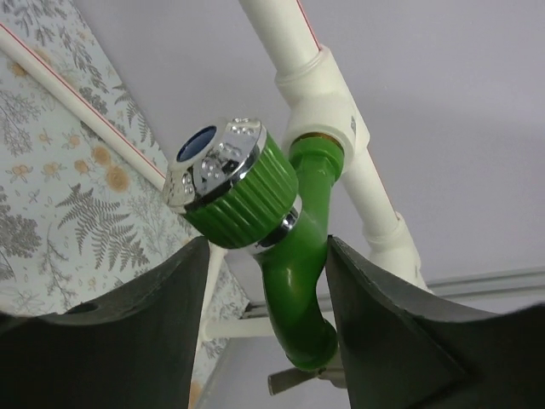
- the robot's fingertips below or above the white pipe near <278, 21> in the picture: Below
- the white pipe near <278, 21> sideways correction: Right: 7 millimeters
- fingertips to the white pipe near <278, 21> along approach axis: 86 millimeters
